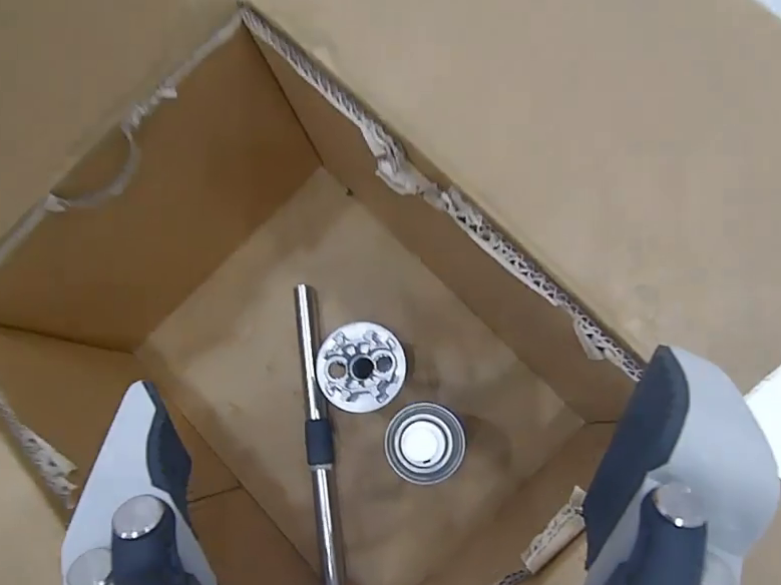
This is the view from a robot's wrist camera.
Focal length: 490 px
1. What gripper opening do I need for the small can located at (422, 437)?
2.2 inches.
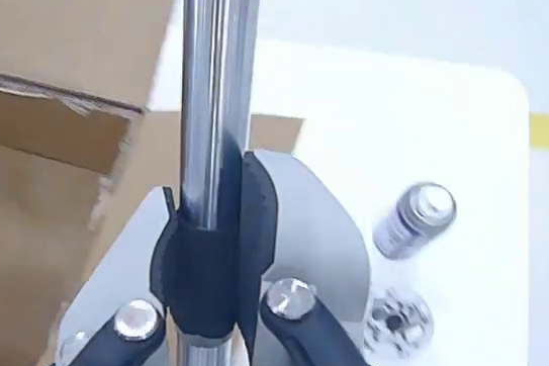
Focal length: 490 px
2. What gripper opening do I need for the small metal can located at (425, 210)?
1.6 inches.
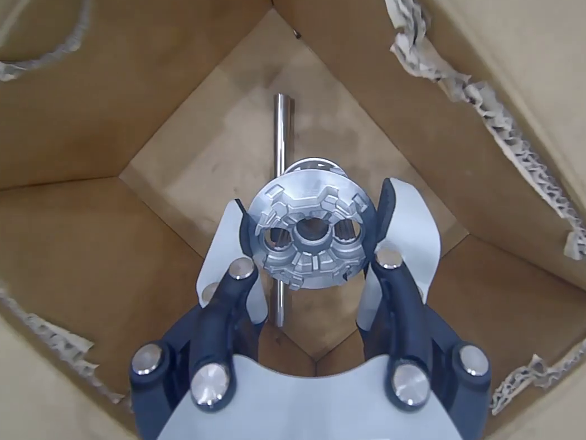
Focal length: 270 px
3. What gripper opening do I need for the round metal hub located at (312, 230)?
2.4 inches.
